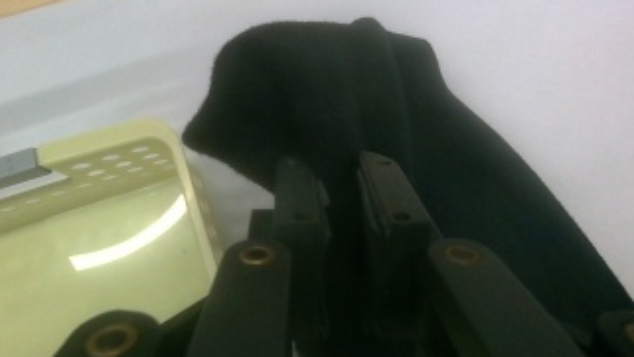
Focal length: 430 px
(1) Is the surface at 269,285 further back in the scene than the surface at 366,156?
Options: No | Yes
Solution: No
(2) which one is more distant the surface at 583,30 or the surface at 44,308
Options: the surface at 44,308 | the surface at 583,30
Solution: the surface at 583,30
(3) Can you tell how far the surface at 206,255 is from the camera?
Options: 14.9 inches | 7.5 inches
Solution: 7.5 inches
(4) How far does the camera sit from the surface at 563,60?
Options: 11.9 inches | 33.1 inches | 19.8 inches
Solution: 11.9 inches
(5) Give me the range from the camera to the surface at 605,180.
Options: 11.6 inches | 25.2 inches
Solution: 11.6 inches
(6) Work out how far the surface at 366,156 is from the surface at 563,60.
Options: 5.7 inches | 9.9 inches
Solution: 9.9 inches
